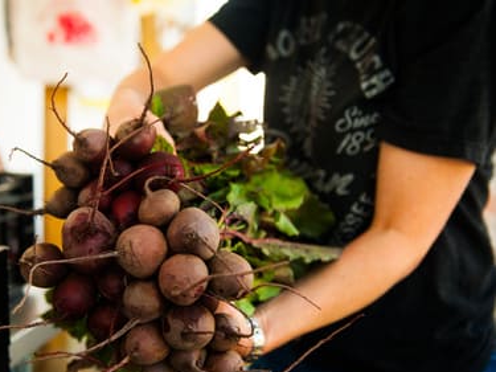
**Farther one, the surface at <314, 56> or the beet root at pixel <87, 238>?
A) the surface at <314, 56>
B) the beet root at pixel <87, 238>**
A

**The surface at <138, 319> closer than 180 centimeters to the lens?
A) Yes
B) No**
A

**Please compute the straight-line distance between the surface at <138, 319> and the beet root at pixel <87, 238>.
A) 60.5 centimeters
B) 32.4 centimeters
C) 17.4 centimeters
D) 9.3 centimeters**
D

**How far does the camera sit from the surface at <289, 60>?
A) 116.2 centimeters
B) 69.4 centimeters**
A

